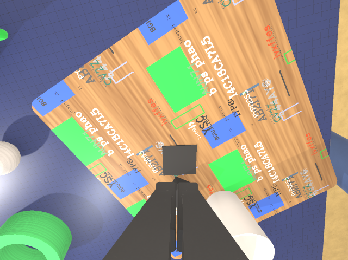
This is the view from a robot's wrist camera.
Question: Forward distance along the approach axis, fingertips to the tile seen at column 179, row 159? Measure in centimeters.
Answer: Roughly 17.6 centimeters

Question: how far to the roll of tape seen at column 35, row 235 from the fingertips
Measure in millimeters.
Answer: Roughly 320 millimeters

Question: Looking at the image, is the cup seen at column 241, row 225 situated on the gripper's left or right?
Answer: Right

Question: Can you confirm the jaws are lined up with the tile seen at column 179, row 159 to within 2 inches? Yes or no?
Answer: No

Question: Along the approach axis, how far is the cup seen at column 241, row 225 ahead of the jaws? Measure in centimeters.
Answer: Roughly 9.1 centimeters

